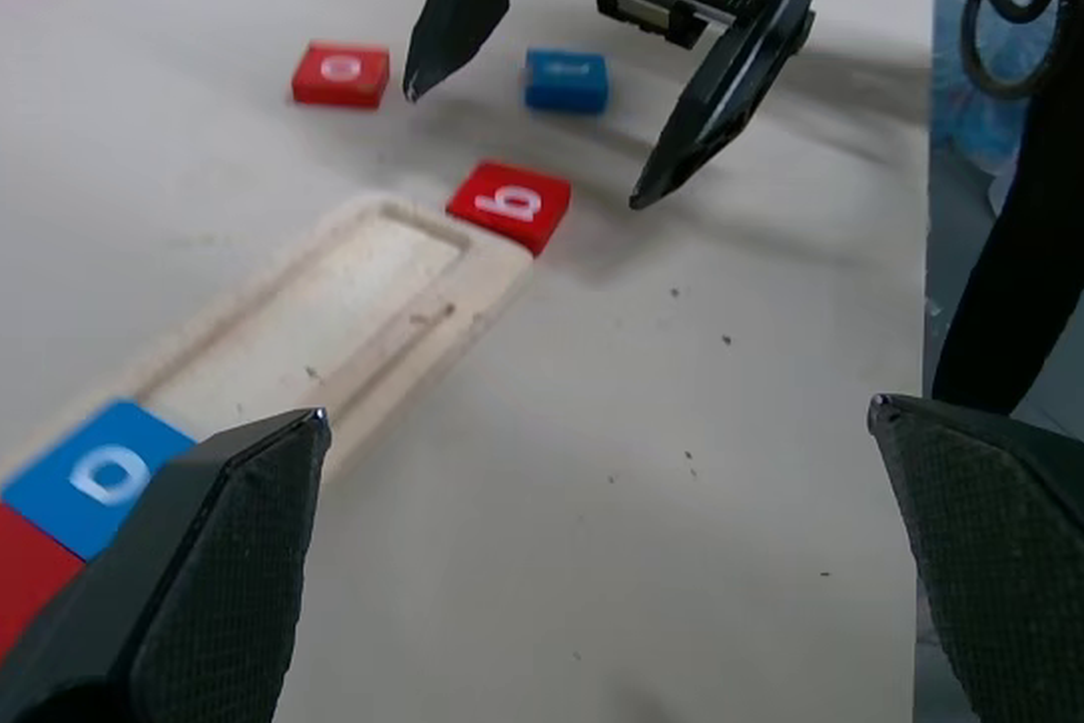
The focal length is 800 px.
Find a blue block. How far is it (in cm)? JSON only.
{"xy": [565, 76], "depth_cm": 29.0}
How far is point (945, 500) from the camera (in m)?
0.09
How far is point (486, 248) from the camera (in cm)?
23.0
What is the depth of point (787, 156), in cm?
28.6
